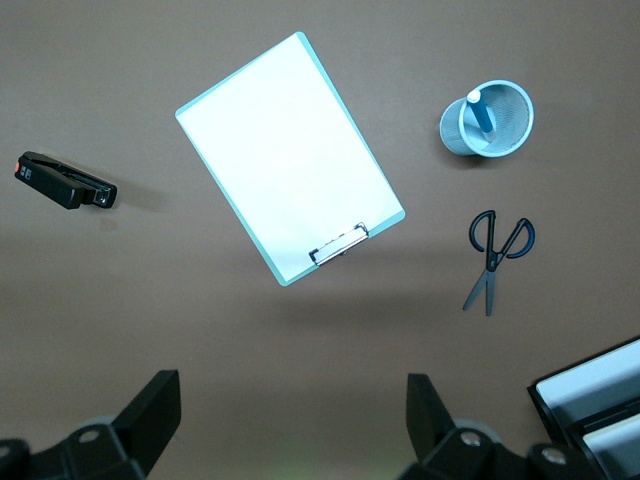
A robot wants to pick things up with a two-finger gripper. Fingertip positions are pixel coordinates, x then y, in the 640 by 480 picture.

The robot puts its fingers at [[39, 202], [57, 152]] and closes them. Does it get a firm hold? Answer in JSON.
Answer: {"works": true}

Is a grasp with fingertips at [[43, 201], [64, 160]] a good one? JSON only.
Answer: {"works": true}

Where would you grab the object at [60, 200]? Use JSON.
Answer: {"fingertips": [[36, 203], [74, 160]]}

